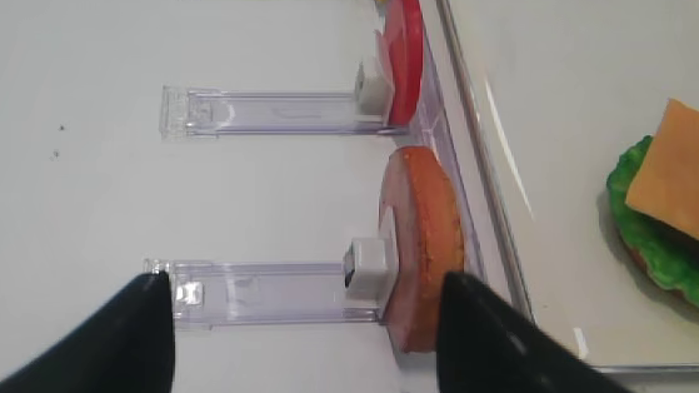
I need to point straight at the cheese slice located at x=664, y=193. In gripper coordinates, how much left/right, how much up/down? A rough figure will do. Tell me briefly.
It's 8 inches right and 3 inches down.

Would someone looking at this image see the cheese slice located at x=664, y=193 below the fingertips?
No.

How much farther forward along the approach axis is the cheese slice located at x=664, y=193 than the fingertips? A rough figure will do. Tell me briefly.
Something like 8 inches.

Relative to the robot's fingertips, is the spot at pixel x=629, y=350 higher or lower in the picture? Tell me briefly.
In the picture, the spot at pixel x=629, y=350 appears lower than the robot's fingertips.

